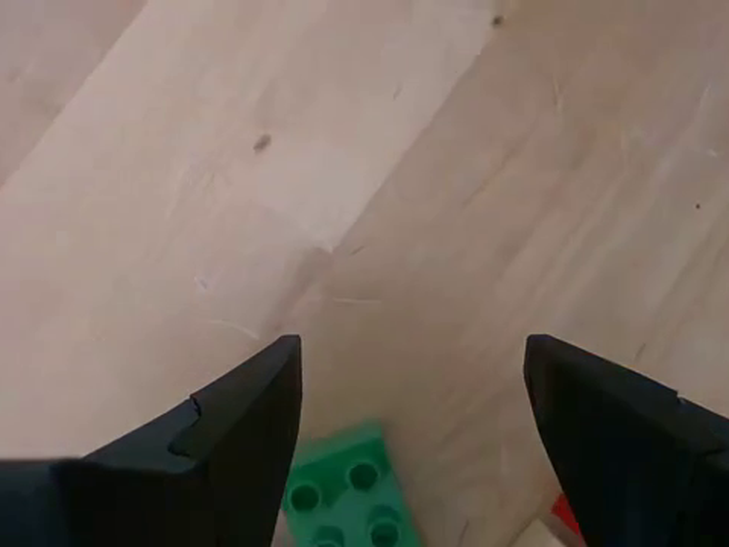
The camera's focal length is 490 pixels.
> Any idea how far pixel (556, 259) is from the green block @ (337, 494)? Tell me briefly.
The estimated distance from the green block @ (337, 494) to pixel (556, 259) is 97 mm.
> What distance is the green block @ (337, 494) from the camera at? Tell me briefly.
In this image, the depth of the green block @ (337, 494) is roughly 132 mm.
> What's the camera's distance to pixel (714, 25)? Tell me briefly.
Seen from the camera, pixel (714, 25) lies at a depth of 163 mm.
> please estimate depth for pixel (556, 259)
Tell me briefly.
In camera coordinates, pixel (556, 259) has a depth of 156 mm.
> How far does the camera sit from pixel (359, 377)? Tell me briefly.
Pixel (359, 377) lies at roughly 152 mm from the camera.
